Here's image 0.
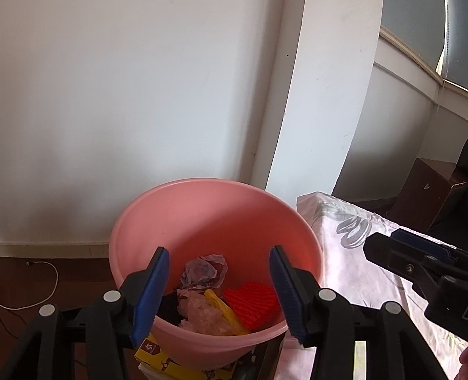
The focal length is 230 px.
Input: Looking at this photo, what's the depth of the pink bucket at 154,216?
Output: About 11.4in.
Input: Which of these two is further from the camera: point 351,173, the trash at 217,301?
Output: The more distant is point 351,173.
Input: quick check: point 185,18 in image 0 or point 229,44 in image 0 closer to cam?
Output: Point 185,18 in image 0 is the nearer one.
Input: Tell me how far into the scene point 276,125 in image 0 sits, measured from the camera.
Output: Close to 22.7in.
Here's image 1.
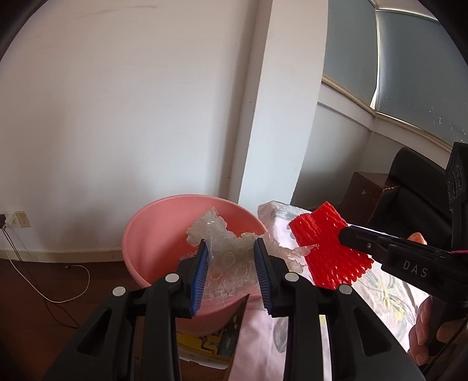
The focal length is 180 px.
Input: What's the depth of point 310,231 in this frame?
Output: The camera is 6.5in from point 310,231.
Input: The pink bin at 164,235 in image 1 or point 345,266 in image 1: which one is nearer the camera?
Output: The nearer one is point 345,266 in image 1.
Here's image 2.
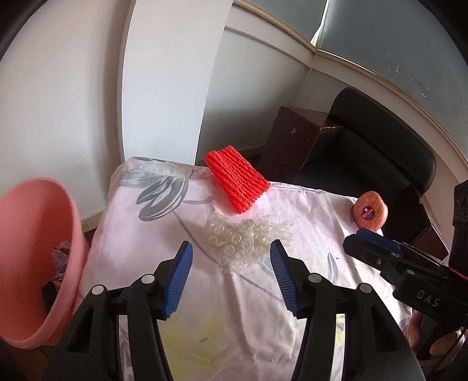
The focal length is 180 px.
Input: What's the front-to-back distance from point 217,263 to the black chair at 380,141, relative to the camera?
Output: I'd say 21.3in.
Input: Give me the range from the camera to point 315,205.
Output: 11.3in.
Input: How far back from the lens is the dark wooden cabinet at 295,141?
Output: It's roughly 24.2in from the lens.
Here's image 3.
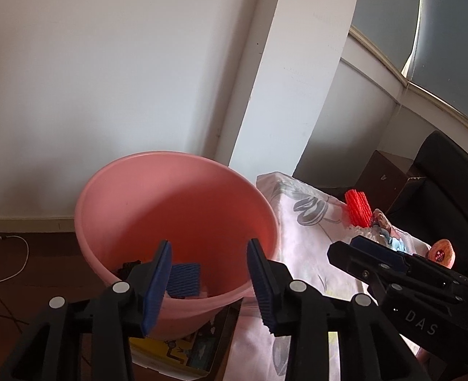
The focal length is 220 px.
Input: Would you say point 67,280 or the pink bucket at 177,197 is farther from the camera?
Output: I'd go with point 67,280.
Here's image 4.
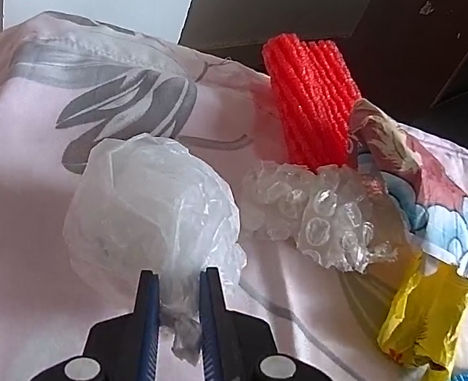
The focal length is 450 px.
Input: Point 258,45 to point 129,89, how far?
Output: About 38.9in.
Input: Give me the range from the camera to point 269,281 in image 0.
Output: I'd estimate 12.7in.
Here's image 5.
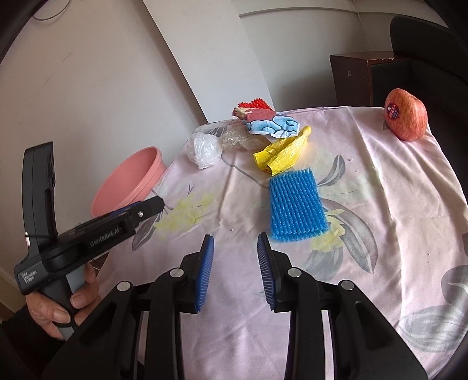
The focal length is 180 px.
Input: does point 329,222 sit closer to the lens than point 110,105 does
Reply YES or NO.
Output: YES
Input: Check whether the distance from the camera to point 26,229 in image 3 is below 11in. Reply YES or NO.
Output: NO
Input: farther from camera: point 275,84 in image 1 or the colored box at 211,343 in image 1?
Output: I'd go with point 275,84 in image 1.
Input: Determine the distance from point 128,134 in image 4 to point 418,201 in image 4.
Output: Best guess: 5.5in.
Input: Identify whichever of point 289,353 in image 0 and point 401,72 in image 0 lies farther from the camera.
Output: It would be point 401,72 in image 0.
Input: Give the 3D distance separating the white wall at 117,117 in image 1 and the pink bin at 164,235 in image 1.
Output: It comes to 16.7in.
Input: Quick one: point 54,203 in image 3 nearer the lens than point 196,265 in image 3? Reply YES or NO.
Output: NO
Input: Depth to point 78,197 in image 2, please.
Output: 19.2in, roughly.
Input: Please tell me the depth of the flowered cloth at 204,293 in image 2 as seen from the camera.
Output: 6.3in, roughly.
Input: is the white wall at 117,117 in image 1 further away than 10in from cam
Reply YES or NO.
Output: YES
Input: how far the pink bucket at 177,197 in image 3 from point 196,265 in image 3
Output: That's roughly 4.4in.
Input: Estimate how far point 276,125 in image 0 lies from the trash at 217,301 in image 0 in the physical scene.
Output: It comes to 17.4in.
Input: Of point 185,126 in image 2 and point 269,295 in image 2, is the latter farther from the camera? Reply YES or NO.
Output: NO
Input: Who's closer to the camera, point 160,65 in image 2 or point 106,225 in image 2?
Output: Point 106,225 in image 2.
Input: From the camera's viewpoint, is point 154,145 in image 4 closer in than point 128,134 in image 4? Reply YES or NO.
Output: YES
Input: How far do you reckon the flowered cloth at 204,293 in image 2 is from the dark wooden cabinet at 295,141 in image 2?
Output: Somewhere around 23.9in.
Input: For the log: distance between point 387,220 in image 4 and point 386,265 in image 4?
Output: It comes to 1.6in.
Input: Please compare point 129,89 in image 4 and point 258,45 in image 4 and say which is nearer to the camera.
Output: The closer one is point 129,89 in image 4.
